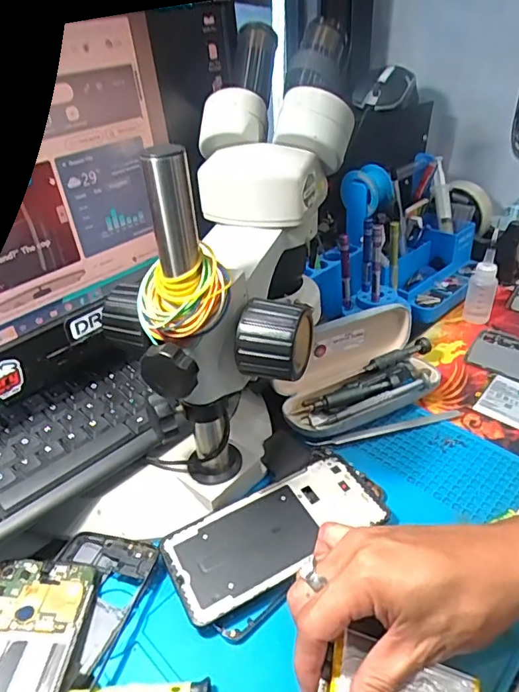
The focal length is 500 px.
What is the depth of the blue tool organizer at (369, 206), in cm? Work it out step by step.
Edges: (419, 153), (419, 325)
Actual span ~ 20.4 cm
Apparent span = 325 - 153 = 172 px
Depth = focal length * actual span / apparent span = 500 * 20.4 / 172 = 59.3 cm
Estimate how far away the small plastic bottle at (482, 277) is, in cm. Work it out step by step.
Edges: (496, 229), (474, 324)
Actual span ~ 11.2 cm
Apparent span = sqrt((496 - 474)**2 + (324 - 229)**2) = 98 px
Depth = focal length * actual span / apparent span = 500 * 11.2 / 98 = 57.1 cm
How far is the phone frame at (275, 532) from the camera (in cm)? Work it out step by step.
Edges: (174, 588), (363, 476)
Actual span ~ 16.2 cm
Apparent span = sqrt((363 - 174)**2 + (588 - 476)**2) = 220 px
Depth = focal length * actual span / apparent span = 500 * 16.2 / 220 = 36.8 cm
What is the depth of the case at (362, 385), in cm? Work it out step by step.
Edges: (282, 412), (429, 341)
Actual span ~ 15.8 cm
Apparent span = sqrt((429 - 282)**2 + (412 - 341)**2) = 163 px
Depth = focal length * actual span / apparent span = 500 * 15.8 / 163 = 48.5 cm
